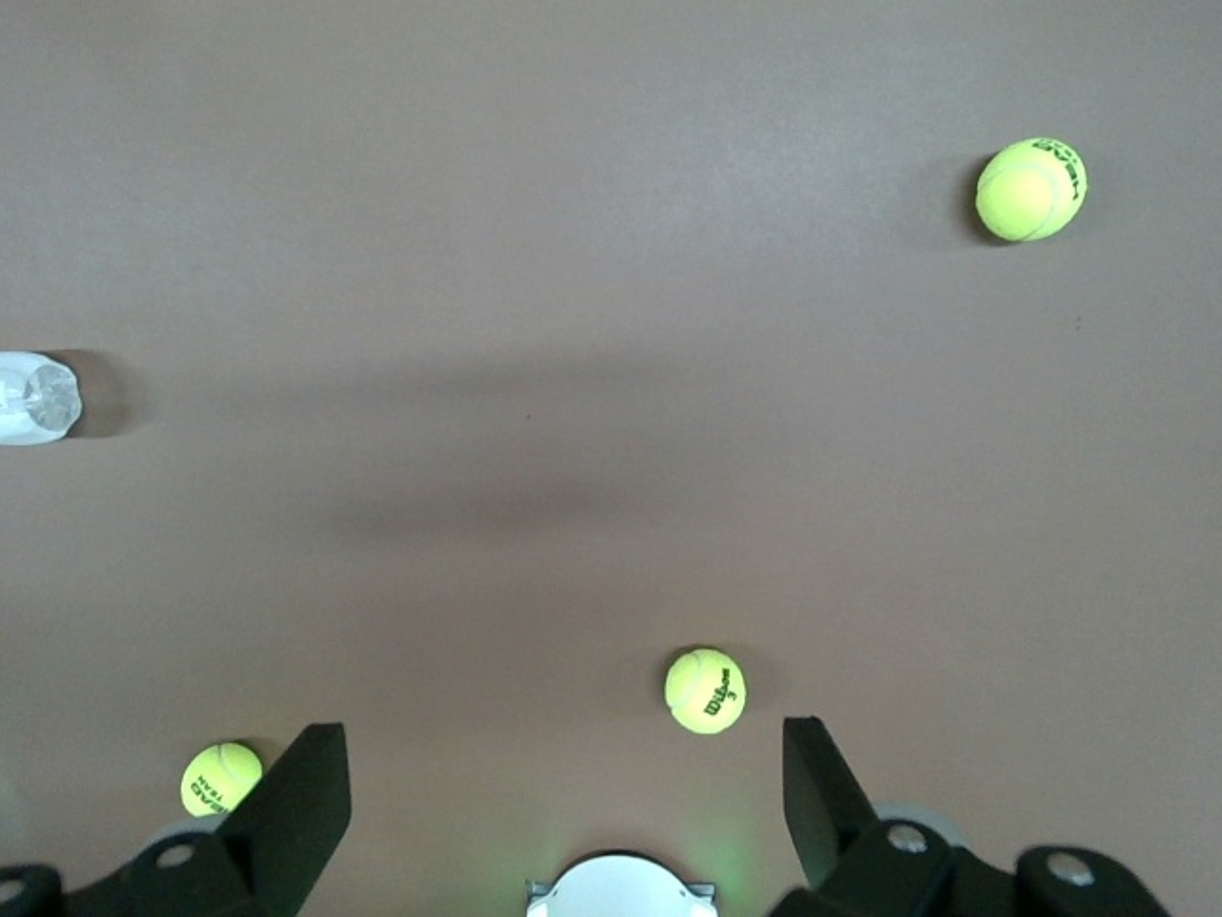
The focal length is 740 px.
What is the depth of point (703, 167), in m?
0.549
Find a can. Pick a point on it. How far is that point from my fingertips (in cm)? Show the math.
Where the fingertips would meet: at (566, 730), depth ≈ 16.4 cm
Can: at (35, 398), depth ≈ 57.5 cm
Forward = object depth - fingertip depth = 57.5 - 16.4 = 41.1 cm
Right of the fingertips ≈ -44.5 cm
Down from the fingertips ≈ -10.9 cm
Straight-line distance = sqrt(forward^2 + right^2 + down^2) = sqrt(41.1^2 + (-44.5)^2 + (-10.9)^2) = 61.5 cm
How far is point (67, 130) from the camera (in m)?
0.570
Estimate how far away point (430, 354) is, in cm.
60.0
